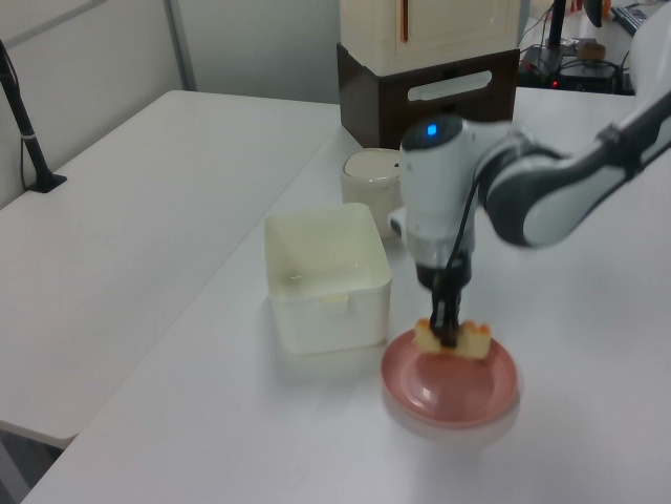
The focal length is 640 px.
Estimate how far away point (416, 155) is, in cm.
71.6
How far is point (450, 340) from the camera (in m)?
0.885
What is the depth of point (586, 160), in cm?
66.6
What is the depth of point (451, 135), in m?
0.706
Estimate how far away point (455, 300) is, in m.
0.870
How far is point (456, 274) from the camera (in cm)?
82.3
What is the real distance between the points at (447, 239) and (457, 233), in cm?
1.5
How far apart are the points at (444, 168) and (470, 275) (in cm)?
19.1
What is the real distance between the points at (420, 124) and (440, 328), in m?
0.271
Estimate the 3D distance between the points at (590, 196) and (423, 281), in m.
0.249
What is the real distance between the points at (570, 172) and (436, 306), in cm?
27.1
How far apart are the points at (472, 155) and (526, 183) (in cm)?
8.6
